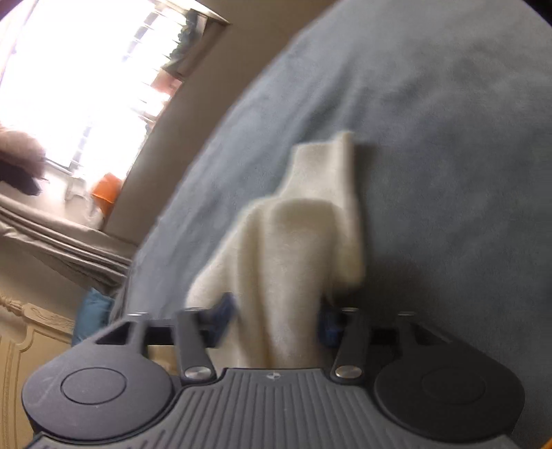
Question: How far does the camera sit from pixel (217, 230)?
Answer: 31.3 centimeters

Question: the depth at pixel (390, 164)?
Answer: 15.4 centimeters

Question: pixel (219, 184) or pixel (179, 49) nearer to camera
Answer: Pixel (219, 184)

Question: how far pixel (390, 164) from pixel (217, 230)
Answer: 22.0 centimeters

